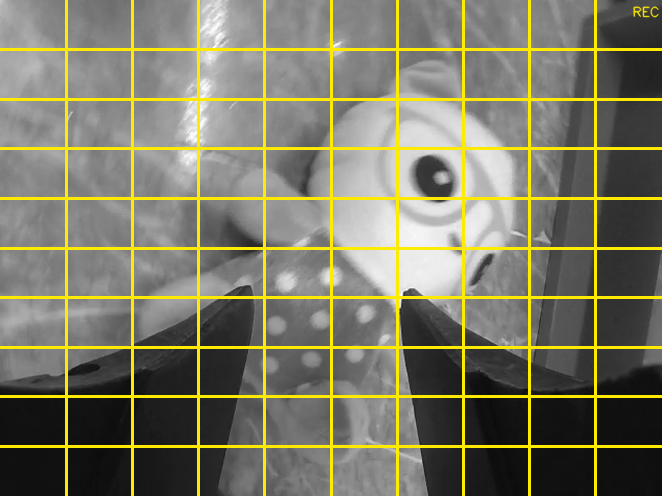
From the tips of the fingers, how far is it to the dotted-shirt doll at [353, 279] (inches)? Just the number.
0.9

